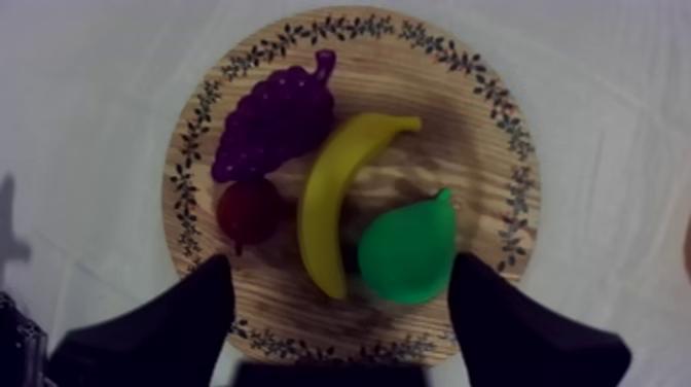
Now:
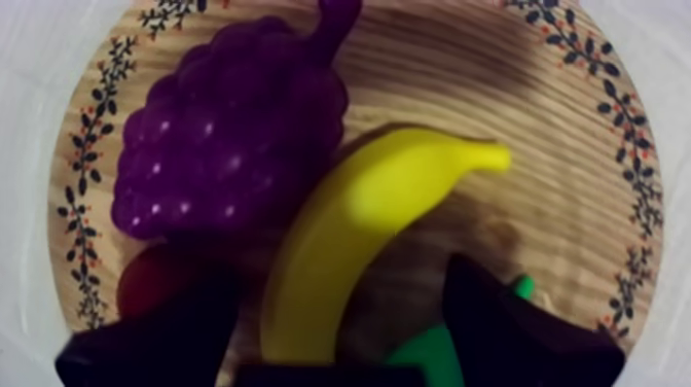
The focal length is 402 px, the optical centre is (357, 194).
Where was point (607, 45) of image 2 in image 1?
[476, 56]
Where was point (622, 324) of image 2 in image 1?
[521, 216]
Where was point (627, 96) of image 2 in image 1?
[493, 81]
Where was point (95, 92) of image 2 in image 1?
[196, 110]
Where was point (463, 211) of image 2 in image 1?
[401, 154]
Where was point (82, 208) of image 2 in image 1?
[188, 175]
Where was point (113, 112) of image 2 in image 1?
[208, 120]
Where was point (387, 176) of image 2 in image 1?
[354, 131]
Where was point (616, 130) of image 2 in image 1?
[487, 101]
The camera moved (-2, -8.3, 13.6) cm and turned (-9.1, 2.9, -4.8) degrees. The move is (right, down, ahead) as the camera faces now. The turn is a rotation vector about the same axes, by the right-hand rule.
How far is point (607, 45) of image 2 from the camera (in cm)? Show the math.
In image 1: (476, 56)
Lens distortion: too large to triangulate
Estimated depth ≈ 14.3 cm
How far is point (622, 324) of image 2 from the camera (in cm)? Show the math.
In image 1: (521, 216)
Lens distortion: too large to triangulate
Estimated depth ≈ 15.9 cm
